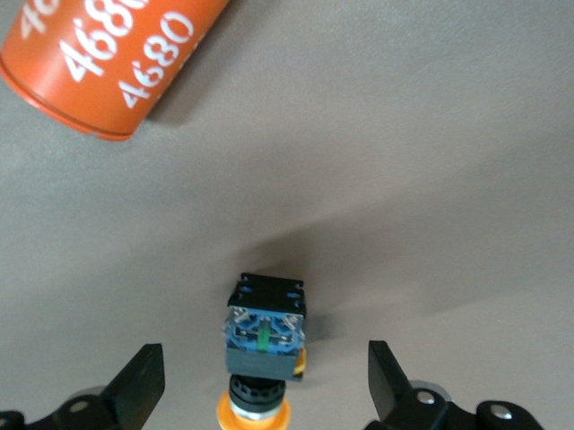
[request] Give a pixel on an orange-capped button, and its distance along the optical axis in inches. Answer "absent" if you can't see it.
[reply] column 265, row 328, 6 inches
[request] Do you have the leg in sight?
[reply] No
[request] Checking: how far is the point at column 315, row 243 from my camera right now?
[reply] Roughly 7 inches
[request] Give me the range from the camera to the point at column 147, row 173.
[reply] Roughly 6 inches
